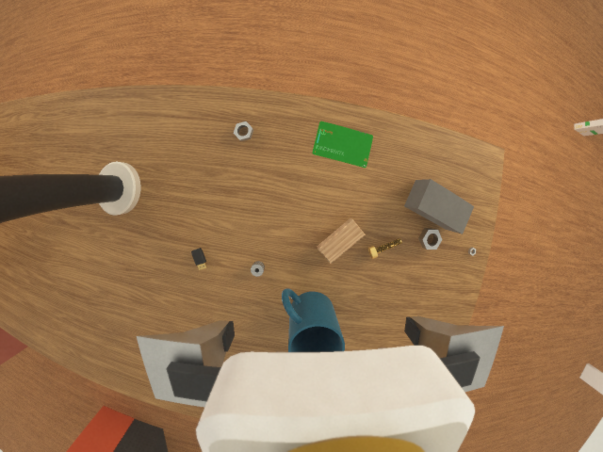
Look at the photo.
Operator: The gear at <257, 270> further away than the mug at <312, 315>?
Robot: yep
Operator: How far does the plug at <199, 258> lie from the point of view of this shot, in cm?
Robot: I'd say 41.6 cm.
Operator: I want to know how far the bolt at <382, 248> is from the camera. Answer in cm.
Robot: Roughly 41.6 cm.
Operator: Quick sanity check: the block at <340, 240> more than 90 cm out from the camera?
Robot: nope
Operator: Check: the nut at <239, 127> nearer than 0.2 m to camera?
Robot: nope
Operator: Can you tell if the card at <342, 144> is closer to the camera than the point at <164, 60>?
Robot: yep
